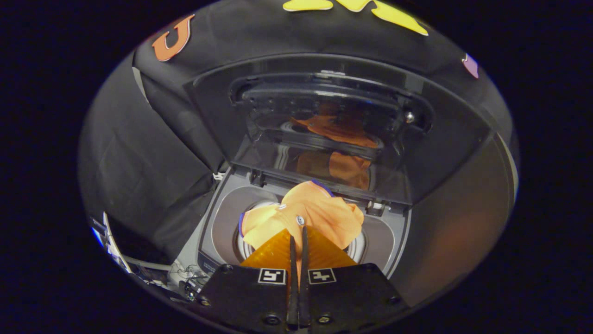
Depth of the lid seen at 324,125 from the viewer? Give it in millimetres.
About 136 millimetres
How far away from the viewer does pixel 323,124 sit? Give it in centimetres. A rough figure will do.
About 14 centimetres
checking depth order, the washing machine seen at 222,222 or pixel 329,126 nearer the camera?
Pixel 329,126
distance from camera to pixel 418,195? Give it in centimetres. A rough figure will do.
About 17 centimetres
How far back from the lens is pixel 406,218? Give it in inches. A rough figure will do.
About 8 inches
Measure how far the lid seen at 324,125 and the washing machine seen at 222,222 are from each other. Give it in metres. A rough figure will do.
About 0.27 metres
